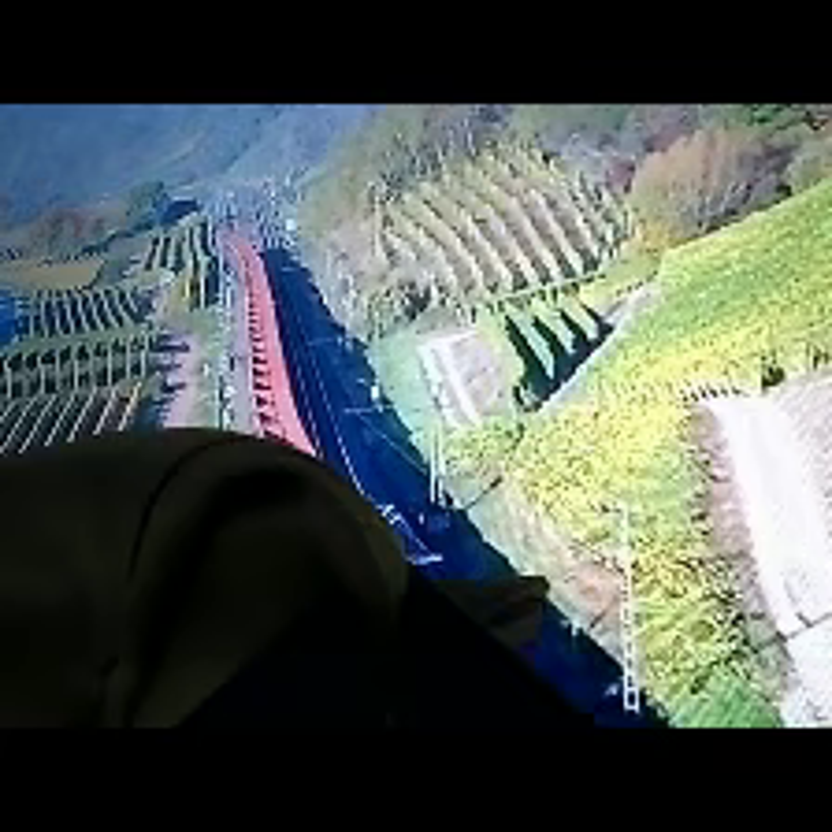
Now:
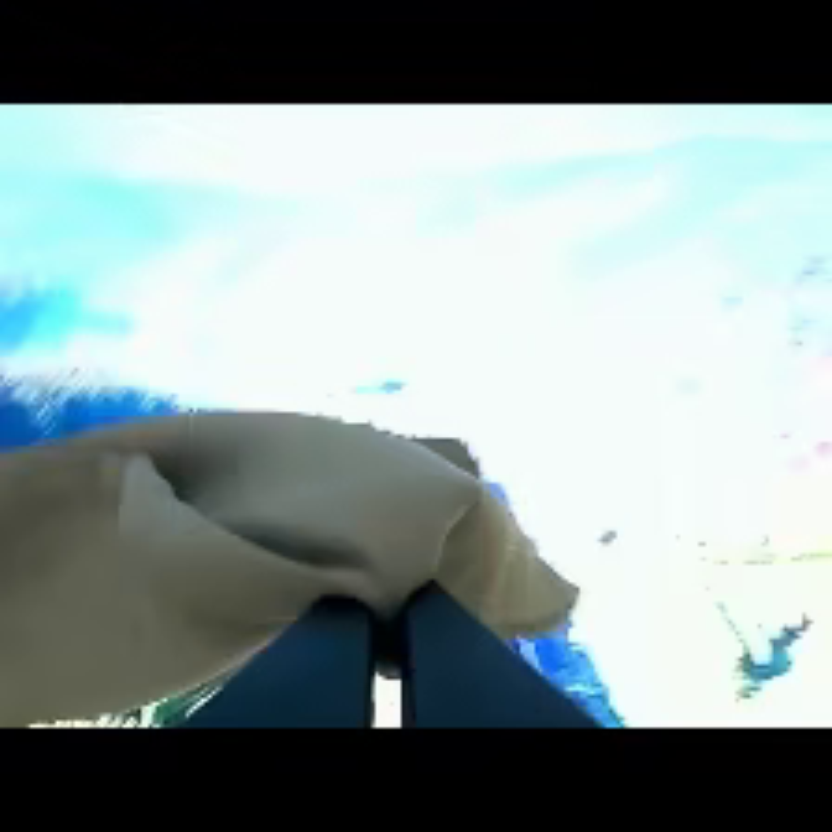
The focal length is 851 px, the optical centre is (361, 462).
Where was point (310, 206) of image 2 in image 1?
out of view
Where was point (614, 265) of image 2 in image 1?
out of view
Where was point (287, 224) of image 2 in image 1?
out of view
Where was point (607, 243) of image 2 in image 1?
out of view
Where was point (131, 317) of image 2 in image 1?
out of view
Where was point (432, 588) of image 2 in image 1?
on the gripper
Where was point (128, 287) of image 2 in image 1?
out of view
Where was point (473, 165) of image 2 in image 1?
out of view
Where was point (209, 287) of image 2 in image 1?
out of view
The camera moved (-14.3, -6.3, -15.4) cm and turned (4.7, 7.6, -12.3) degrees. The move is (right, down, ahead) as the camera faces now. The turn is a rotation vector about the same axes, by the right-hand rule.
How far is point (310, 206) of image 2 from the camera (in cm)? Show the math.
Match in image 1: out of view, so can't triangulate
Depth ≈ 59.3 cm
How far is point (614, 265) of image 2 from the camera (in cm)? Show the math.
Match in image 1: out of view, so can't triangulate
Depth ≈ 56.6 cm
